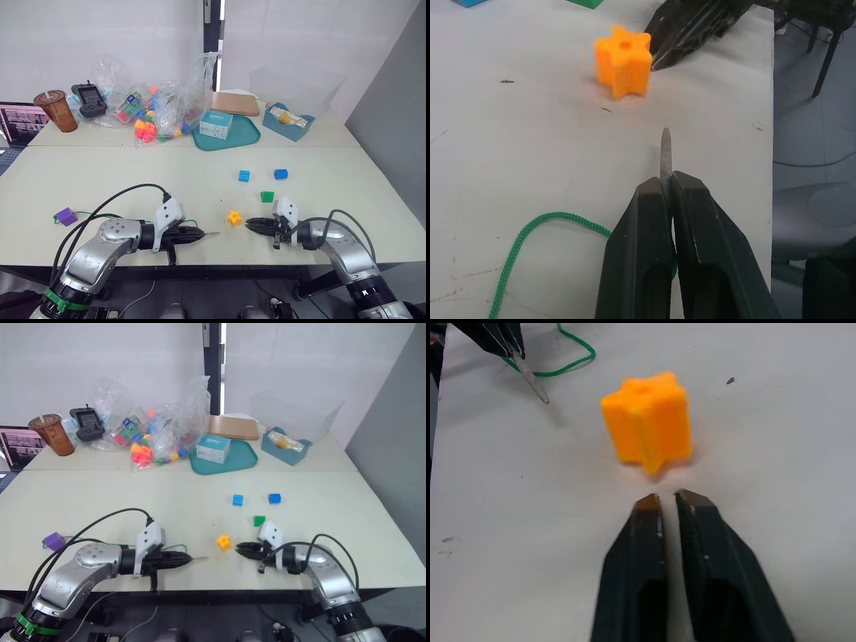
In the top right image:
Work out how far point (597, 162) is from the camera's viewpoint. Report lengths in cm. 13.7
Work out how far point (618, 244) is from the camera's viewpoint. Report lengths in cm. 6.5
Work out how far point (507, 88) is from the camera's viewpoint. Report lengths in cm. 15.6
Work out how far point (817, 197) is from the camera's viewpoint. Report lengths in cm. 30.4
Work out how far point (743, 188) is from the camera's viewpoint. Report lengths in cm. 14.2
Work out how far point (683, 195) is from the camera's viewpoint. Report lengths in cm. 7.6
